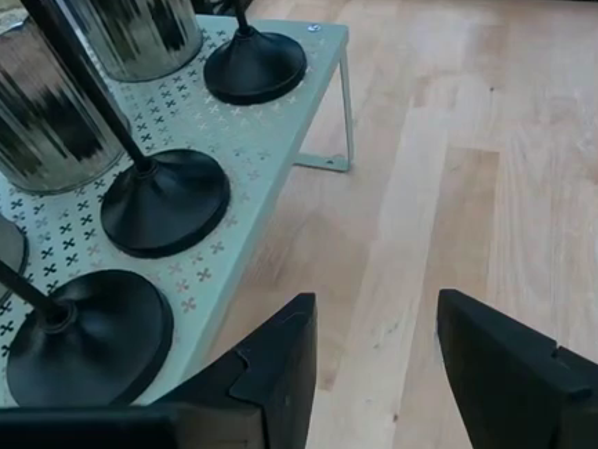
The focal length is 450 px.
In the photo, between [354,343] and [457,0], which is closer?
[354,343]

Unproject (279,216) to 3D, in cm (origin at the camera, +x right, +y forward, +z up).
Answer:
(-1.7, 40.7, 0.7)

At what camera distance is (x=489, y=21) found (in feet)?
1.76

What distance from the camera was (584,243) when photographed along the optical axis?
0.34 m

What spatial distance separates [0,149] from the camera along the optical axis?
0.24m

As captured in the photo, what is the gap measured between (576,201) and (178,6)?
0.35 m

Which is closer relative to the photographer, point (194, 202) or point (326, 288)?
point (194, 202)

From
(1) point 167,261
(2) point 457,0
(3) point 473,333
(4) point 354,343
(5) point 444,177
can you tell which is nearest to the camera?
(3) point 473,333

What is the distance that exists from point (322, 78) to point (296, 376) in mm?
248

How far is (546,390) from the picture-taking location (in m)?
0.06

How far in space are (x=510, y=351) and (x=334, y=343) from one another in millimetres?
267

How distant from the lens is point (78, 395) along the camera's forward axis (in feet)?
0.58

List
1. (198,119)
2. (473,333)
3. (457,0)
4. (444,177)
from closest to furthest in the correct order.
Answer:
(473,333)
(198,119)
(444,177)
(457,0)

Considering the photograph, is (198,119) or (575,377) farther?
(198,119)

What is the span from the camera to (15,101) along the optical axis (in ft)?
0.71

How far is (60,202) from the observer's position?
258 mm

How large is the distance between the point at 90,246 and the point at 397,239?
0.768ft

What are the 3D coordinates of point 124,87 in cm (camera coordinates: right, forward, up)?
(-11.8, 31.5, 9.4)

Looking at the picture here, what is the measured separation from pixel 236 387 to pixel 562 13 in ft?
2.10

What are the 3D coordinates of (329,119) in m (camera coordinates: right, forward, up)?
(0.033, 0.473, 0.111)

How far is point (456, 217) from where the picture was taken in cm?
37.7

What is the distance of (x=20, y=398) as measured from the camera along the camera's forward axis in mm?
184

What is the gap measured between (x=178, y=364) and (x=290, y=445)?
0.419 feet
